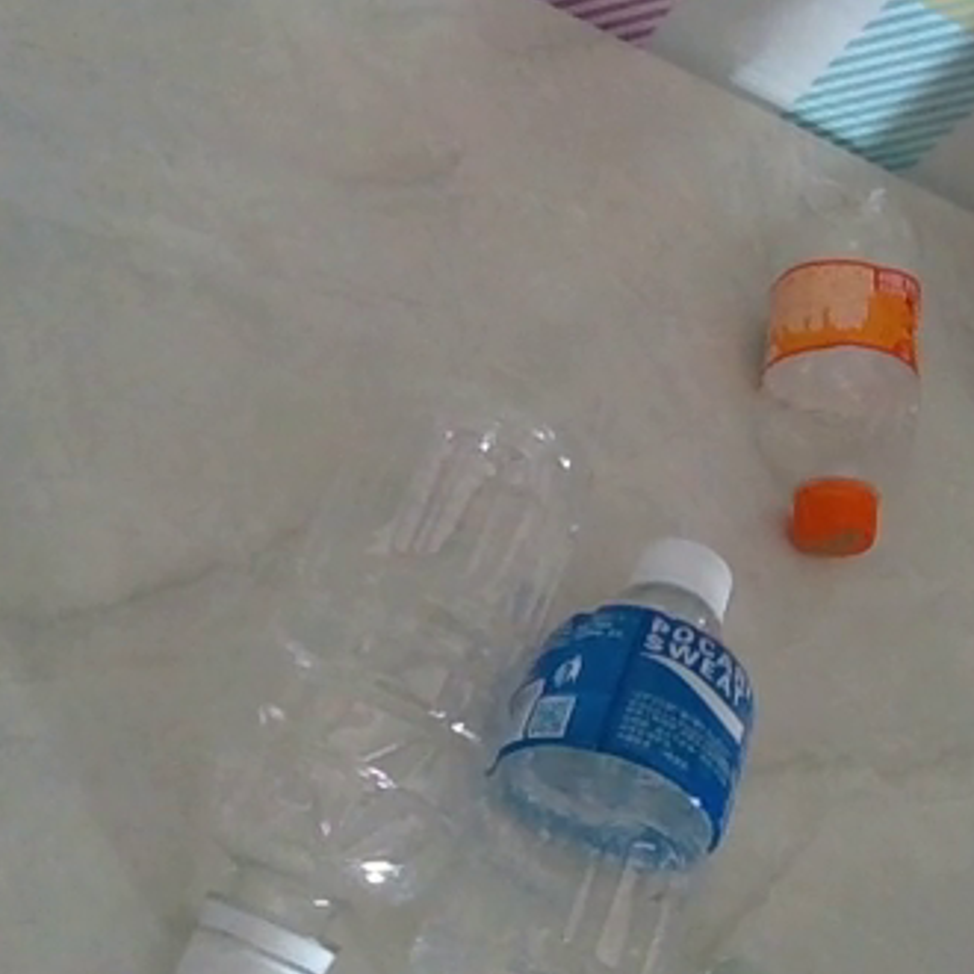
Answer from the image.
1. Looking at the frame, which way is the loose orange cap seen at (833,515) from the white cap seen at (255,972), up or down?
up
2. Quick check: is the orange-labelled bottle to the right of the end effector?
Yes
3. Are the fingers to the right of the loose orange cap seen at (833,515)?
No
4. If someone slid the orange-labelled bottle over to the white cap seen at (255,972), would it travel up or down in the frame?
down
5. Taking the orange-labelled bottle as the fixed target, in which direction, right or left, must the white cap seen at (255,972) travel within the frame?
right
